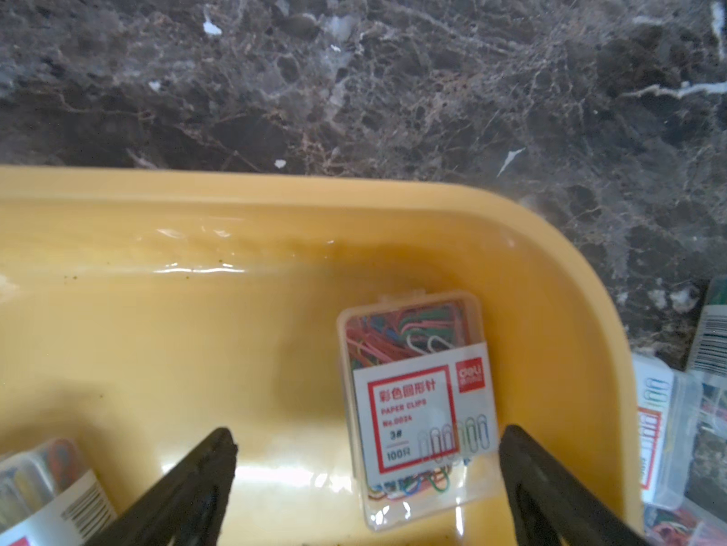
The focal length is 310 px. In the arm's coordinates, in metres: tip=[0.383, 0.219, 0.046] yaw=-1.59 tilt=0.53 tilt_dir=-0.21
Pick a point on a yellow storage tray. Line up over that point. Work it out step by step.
Yellow storage tray: pixel (140, 300)
Going straight down, the gripper lands at: (368, 441)
Error right in the picture ≈ -0.084 m
Error up in the picture ≈ 0.040 m
Picture right, in the arm's axes = (cos(yaw), sin(yaw)) = (cos(-1.59), sin(-1.59)) = (-0.019, -1.000)
Picture up, in the arm's axes = (-sin(yaw), cos(yaw)) = (1.000, -0.019)
Move = error right × picture right + error up × picture up = -0.084 × (-0.019, -1.000) + 0.040 × (1.000, -0.019) = (0.042, 0.083) m
New position = tip + move = (0.383, 0.219) + (0.042, 0.083) = (0.425, 0.302) m
Length of the move = √(0.042² + 0.083²) = 0.093 m
Lined up before moving (within 0.02 m)? 0.093 ≥ 0.02, so no
